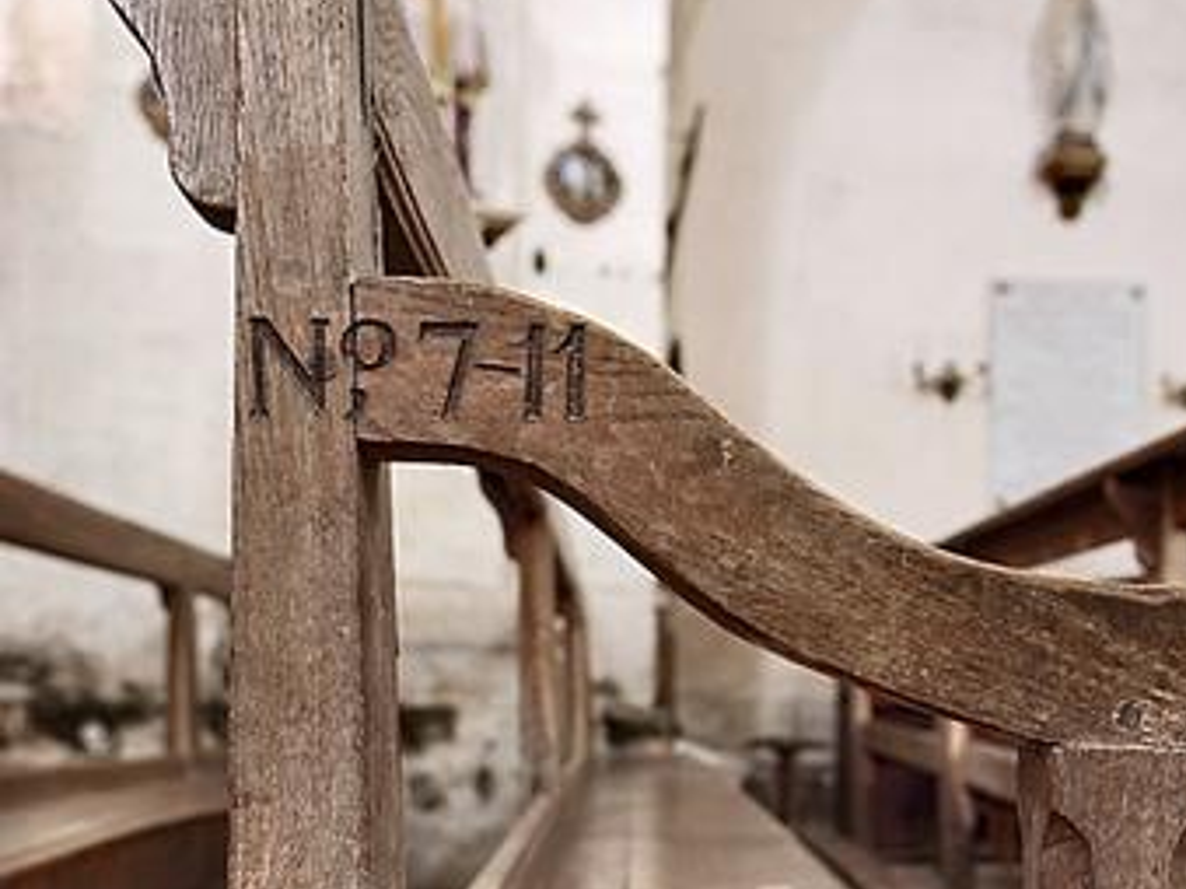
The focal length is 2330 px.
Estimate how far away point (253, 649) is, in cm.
108.3
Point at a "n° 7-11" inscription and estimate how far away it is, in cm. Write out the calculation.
Pixel: (439, 334)
Endpoints: (253, 358), (586, 365)
Apparent span = √((586 − 253)² + (365 − 358)²) = 333 px
Actual span ≈ 15.6 cm
Distance from the camera = focal length × actual span / apparent span = 2330 × 15.6 / 333 = 109.2 cm
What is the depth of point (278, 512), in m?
1.086
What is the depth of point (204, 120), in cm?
108.8
